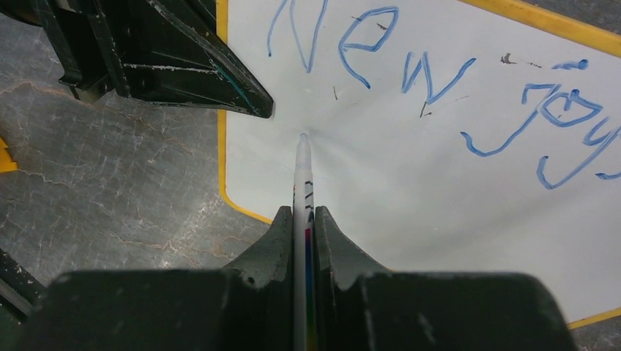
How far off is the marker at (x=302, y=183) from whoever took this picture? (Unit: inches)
5.9 inches
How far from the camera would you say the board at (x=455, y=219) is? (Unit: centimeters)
19.6 centimeters
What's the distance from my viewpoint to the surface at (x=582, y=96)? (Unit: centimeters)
12.6 centimeters
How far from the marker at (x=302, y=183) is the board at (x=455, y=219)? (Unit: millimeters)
108 millimeters
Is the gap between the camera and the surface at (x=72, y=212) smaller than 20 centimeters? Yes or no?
No
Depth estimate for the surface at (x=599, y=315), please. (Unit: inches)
8.4 inches
